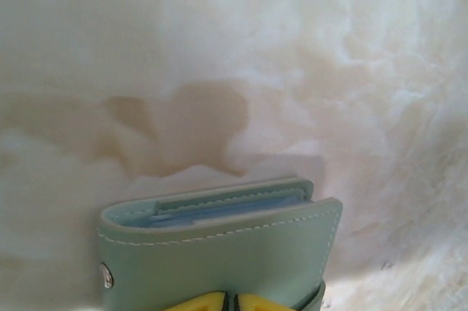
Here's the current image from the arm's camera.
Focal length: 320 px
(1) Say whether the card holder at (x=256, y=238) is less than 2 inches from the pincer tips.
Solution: yes
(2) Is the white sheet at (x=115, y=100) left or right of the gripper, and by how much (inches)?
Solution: left 1.1 inches
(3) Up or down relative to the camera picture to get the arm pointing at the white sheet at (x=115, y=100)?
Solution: up
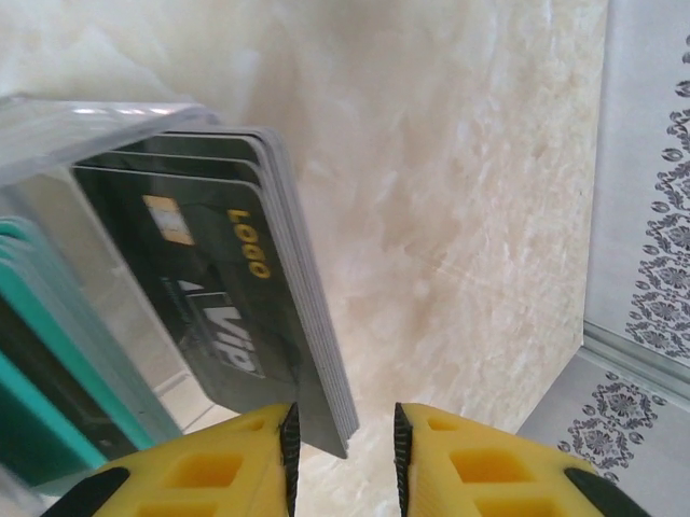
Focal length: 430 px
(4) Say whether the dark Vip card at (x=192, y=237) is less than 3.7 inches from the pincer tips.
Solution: yes
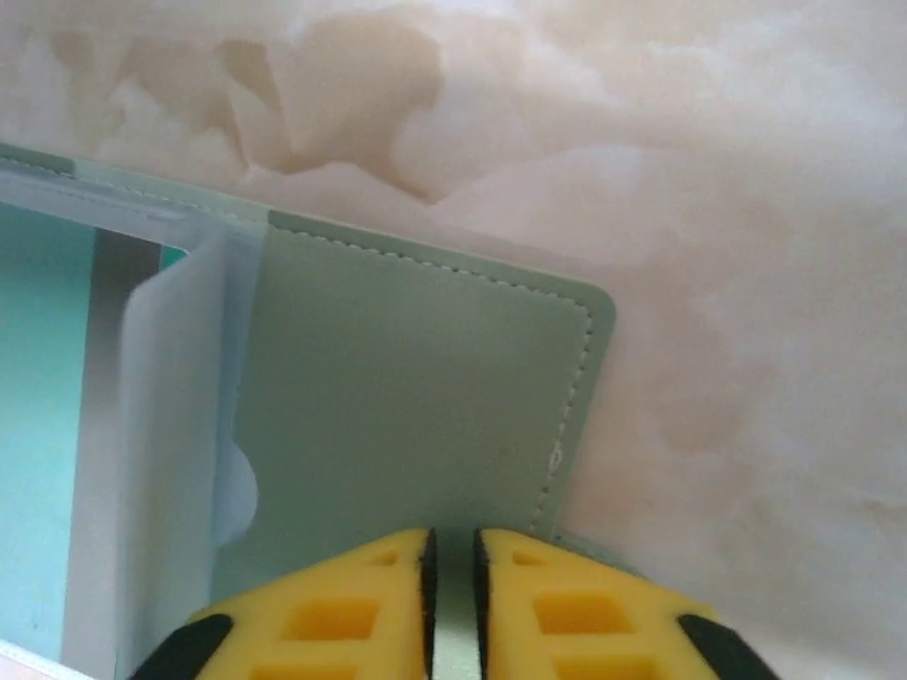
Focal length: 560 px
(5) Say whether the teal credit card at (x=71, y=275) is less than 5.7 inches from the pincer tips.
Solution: yes
